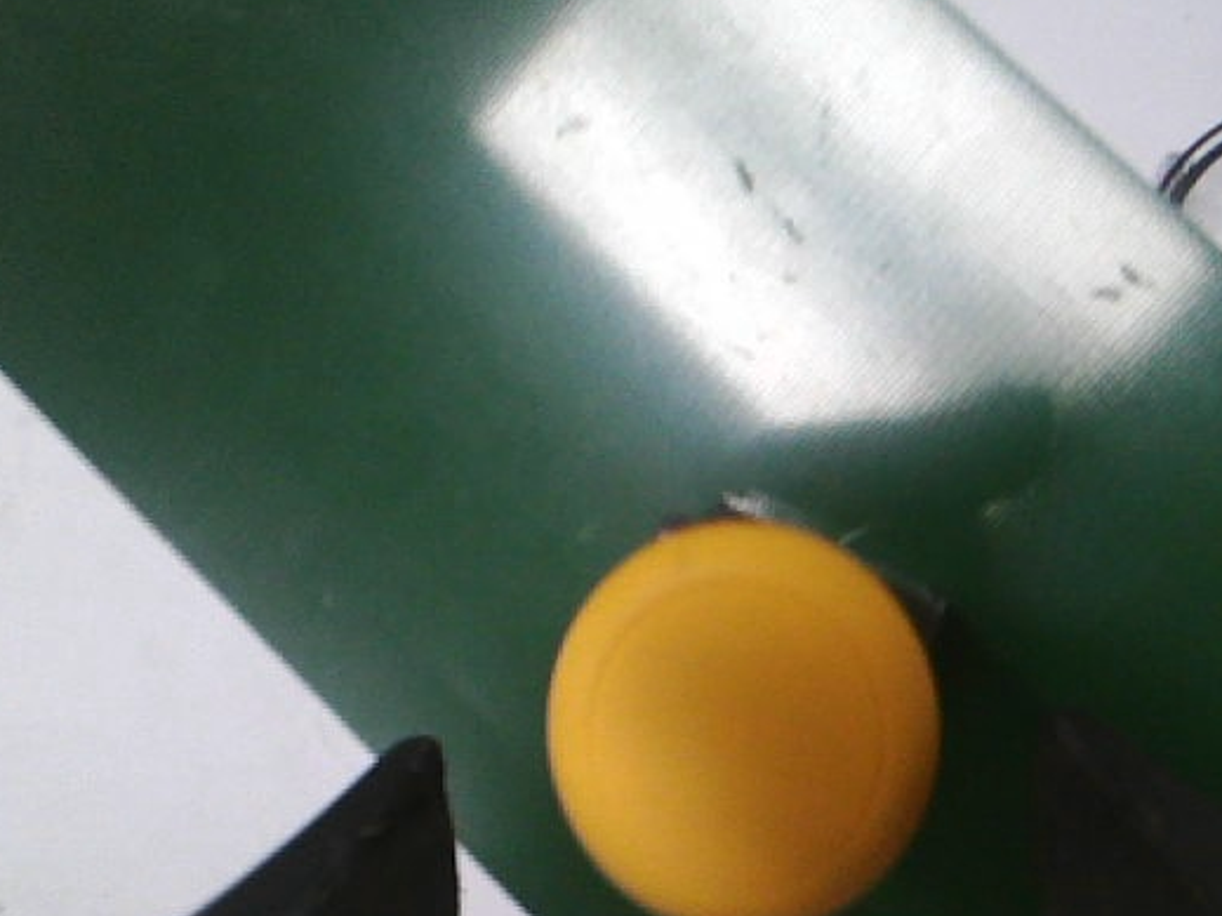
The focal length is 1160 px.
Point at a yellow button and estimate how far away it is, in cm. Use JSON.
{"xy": [745, 726], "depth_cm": 10.4}
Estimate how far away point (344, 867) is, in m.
0.089
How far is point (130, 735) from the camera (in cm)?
27.7
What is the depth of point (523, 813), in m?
0.192
